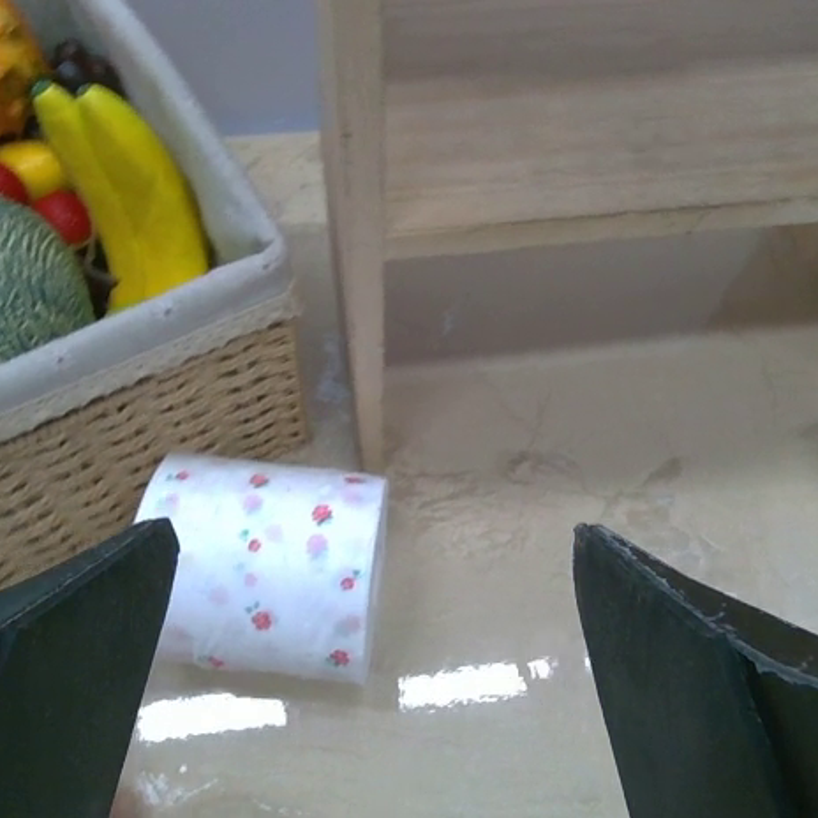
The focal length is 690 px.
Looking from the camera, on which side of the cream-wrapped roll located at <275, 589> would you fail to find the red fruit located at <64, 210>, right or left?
right

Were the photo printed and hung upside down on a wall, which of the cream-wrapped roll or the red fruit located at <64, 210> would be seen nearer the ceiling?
the cream-wrapped roll

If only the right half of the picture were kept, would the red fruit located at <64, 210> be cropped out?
yes

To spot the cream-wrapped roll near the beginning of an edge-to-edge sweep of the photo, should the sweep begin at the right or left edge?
left

